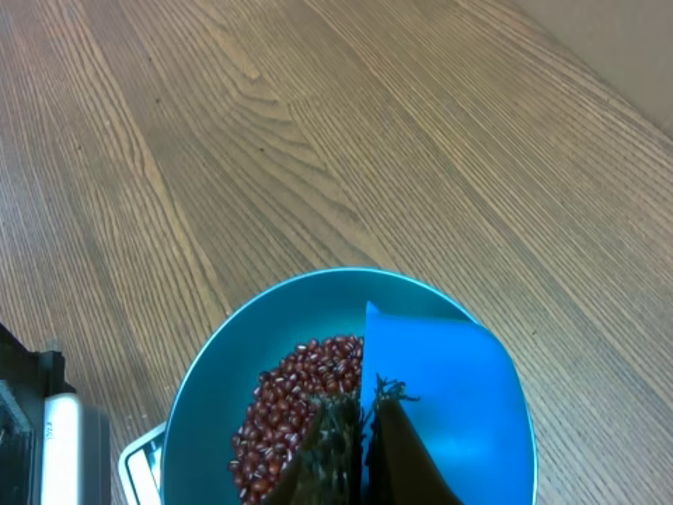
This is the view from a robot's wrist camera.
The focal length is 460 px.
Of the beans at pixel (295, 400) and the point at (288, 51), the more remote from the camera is the point at (288, 51).
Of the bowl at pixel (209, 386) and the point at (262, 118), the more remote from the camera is the point at (262, 118).
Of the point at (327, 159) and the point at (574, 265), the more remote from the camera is the point at (327, 159).
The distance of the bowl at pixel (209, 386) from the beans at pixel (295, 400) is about 4.9 centimetres.
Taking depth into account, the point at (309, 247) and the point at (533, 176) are 19.0 centimetres apart.
